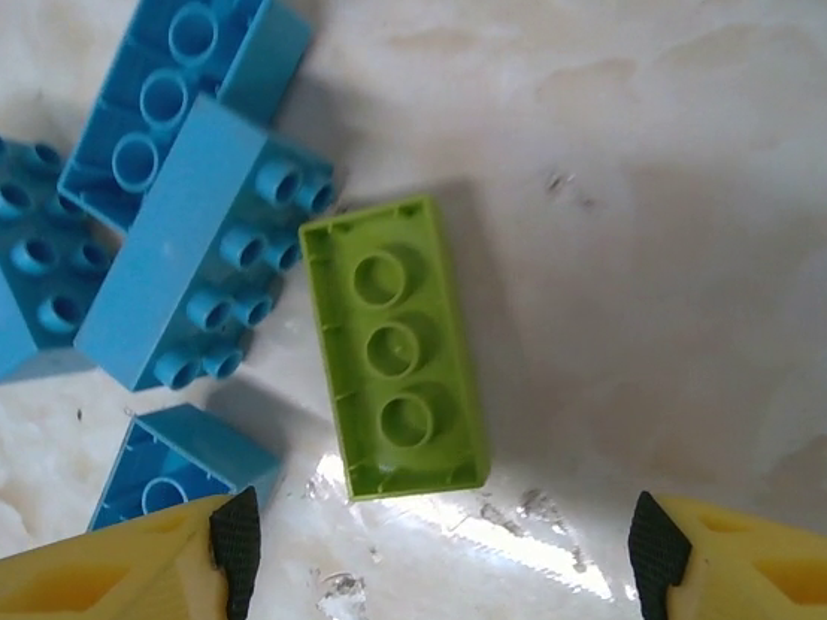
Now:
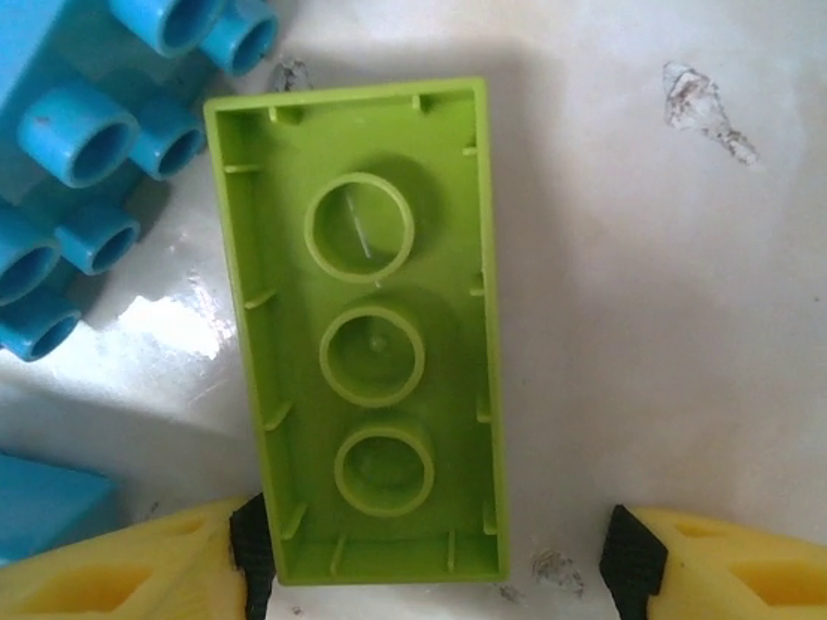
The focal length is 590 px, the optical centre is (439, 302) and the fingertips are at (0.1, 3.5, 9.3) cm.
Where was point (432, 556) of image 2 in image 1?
[437, 476]
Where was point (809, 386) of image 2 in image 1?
[680, 351]
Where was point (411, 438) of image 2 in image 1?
[417, 398]
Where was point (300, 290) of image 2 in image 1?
[352, 321]
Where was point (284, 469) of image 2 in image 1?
[350, 425]
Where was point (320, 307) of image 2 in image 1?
[363, 329]
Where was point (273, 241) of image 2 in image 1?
[337, 295]
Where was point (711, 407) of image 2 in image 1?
[616, 373]
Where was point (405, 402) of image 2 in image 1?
[412, 377]
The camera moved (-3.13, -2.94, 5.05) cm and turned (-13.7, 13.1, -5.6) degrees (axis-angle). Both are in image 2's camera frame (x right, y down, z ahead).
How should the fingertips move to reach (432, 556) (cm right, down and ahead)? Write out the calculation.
Match in image 1: (437, 476)
Lens distortion: small
Corrected for the turn = (437, 476) rotated by (13.7, -13.1, 5.6) degrees = (292, 325)
Disparity in y = 325 - 556 = -231 px
Pixels from centre = 325 - 302 = 23 px
Depth = (focal length * move down - pixels from centre * move ahead) / disparity = (590 * (-2.94) - 23 * 5.05) / (-231) = (-1734.6 - 116.15) / (-231) = -1850.75 / (-231) = 8.0 cm
Right of the camera = (x - centre x) * depth / focal length = (432 - 439) * 8.0 / 590 = -0.1 cm
Down from the camera = (y - centre y) * depth / focal length = (556 - 302) * 8.0 / 590 = 3.4 cm
From the fingertips = (right, down, depth) - fingertips = (-0.1, 3.4, 8.0) - (0.1, 3.5, 9.3) = (-0.2, -0.1, -1.3) cm
Between the fingers? yes
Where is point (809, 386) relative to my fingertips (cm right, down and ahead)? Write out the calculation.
Match in image 1: (680, 351)
Lens distortion: small
Corrected for the turn = (680, 351) rotated by (13.7, -13.1, 5.6) degrees = (535, 226)
Disparity in x = 535 - 809 = -274 px
Pixels from centre = 535 - 439 = 96 px
Depth = (focal length * move right - pixels from centre * move ahead) / disparity = (590 * (-3.13) - 96 * 5.05) / (-274) = (-1846.7 - 484.8) / (-274) = -2331.5 / (-274) = 8.5 cm
Right of the camera = (x - centre x) * depth / focal length = (809 - 439) * 8.5 / 590 = 5.3 cm
Down from the camera = (y - centre y) * depth / focal length = (386 - 302) * 8.5 / 590 = 1.2 cm
From the fingertips = (right, down, depth) - fingertips = (5.3, 1.2, 8.5) - (0.1, 3.5, 9.3) = (5.2, -2.3, -0.8) cm
Between the fingers? no
